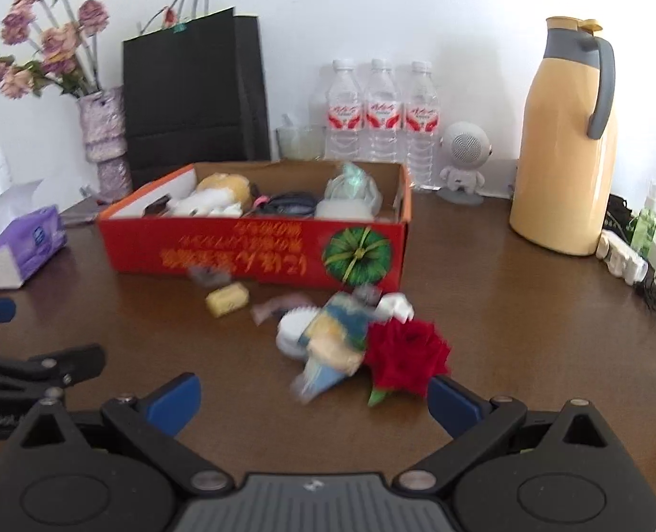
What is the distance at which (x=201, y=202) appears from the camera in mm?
420

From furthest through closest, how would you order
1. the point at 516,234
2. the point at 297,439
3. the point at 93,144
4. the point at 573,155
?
the point at 93,144 > the point at 516,234 > the point at 573,155 > the point at 297,439

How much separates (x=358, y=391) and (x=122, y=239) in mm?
284

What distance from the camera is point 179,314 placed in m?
0.289

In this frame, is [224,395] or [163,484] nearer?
[163,484]

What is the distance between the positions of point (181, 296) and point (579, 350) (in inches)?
14.16

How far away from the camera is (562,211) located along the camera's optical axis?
1.197 ft

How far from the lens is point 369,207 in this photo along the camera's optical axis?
397 millimetres

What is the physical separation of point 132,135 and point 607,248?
30.44 inches

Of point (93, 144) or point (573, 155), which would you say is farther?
point (93, 144)

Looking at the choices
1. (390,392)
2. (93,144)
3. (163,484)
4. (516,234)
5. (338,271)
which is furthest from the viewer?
(93,144)

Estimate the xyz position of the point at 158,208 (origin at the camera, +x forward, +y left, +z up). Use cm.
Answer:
(43.4, 22.7, 8.0)

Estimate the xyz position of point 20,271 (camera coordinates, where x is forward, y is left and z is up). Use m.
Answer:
(0.331, 0.399, 0.002)

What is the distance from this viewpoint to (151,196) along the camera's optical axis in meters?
0.420

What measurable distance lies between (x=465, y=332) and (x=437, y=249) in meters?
0.147

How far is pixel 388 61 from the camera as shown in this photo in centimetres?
49.7

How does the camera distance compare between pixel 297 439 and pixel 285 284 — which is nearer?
pixel 297 439

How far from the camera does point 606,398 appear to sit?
18.7cm

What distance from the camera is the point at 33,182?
0.375m

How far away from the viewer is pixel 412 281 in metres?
0.330

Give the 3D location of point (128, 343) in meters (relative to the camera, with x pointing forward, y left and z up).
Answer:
(0.255, 0.165, -0.062)

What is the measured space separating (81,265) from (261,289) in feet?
0.887

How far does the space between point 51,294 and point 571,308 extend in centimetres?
56.6
